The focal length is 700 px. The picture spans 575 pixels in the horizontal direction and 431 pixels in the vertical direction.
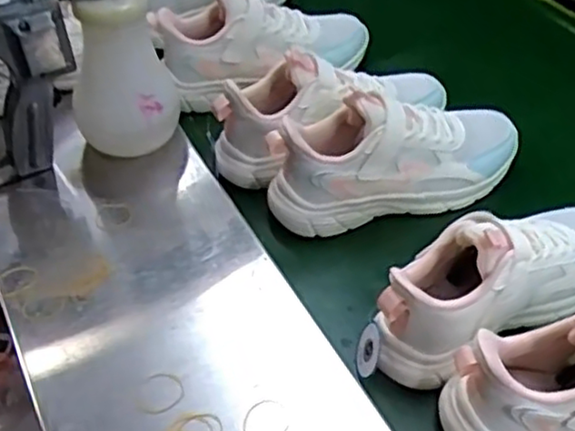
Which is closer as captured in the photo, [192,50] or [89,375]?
[89,375]

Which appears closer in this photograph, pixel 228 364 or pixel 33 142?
pixel 228 364

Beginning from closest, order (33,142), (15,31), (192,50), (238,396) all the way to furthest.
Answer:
(238,396) → (15,31) → (33,142) → (192,50)

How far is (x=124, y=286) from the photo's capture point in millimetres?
613

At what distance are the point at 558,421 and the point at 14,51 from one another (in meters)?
0.531

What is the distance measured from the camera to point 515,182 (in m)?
0.720

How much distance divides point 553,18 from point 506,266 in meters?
0.511

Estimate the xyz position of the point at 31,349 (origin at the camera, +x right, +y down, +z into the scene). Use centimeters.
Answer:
(-21.1, 11.1, 56.4)

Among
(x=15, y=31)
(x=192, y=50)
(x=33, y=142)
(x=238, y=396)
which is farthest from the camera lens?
(x=192, y=50)

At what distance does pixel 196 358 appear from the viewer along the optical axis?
1.839 feet

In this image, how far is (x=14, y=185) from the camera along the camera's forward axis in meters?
0.695

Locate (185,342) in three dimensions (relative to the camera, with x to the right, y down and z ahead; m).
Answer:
(-0.084, 0.105, 0.569)

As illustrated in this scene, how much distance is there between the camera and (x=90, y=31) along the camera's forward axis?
60.9 cm

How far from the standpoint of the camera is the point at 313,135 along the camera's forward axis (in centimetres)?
68.2

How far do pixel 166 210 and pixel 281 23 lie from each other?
253 millimetres

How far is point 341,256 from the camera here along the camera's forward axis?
688 millimetres

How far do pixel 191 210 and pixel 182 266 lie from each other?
0.262ft

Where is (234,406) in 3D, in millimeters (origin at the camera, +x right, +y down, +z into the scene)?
(-40, 147, 527)

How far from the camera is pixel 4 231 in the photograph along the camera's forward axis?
25.57 inches

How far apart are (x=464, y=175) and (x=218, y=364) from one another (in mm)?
311

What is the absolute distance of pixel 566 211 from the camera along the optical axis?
2.046 ft

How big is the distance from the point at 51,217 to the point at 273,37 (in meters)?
0.310

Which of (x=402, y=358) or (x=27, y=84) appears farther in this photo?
(x=27, y=84)
